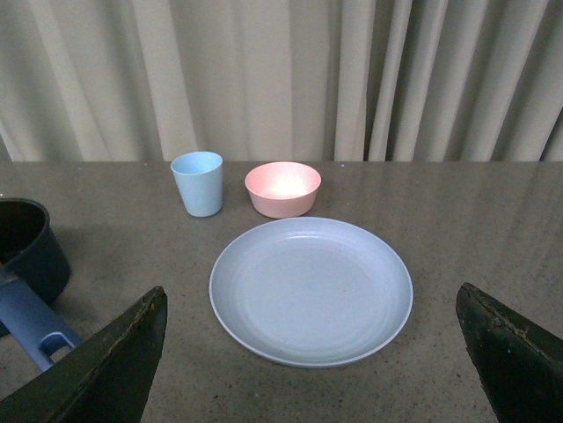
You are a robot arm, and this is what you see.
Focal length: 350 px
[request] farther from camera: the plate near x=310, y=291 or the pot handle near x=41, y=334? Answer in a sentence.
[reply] Given the plate near x=310, y=291 and the pot handle near x=41, y=334, the farther one from the lens is the plate.
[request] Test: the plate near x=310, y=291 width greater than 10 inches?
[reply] no
